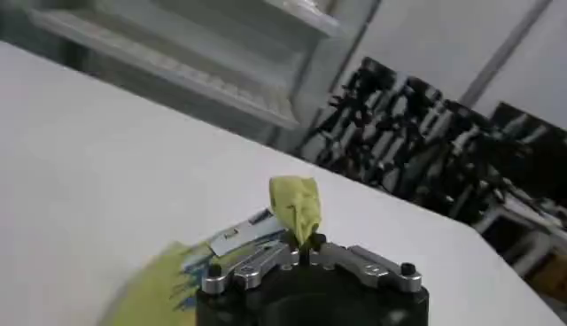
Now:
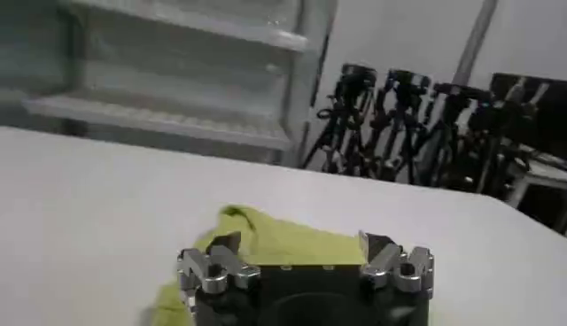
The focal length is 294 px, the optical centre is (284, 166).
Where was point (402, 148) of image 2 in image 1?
[397, 153]
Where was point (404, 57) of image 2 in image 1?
[423, 63]
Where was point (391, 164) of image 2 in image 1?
[382, 165]
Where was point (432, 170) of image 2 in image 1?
[419, 181]
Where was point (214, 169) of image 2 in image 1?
[228, 143]
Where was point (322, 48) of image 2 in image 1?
[356, 37]
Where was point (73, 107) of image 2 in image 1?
[82, 31]
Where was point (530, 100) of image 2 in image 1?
[523, 138]
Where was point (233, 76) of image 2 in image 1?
[252, 39]
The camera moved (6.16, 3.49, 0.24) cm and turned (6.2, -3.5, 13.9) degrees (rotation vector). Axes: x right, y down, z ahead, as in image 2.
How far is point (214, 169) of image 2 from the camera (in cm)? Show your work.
In image 1: (228, 143)
Lens distortion: small
With the camera's turn undone = (228, 143) rotated by (-6.2, 3.5, -13.9) degrees = (246, 186)
Disparity in x = 246 − 214 = 32 px
Pixels from centre = 246 − 284 = -38 px
Depth = (focal length × move right − pixels from centre × move ahead) ÷ disparity = (294 × 6.16 − (-38) × 0.24) ÷ 32 = (1811.04 − (-9.12)) ÷ 32 = 1820.16 ÷ 32 = 56.9 cm
